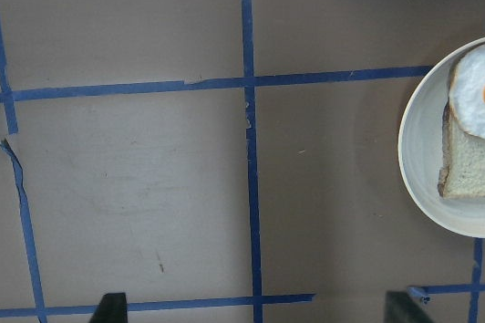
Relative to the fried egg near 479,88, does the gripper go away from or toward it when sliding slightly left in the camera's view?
away from

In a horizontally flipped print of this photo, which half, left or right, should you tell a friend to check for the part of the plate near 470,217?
left

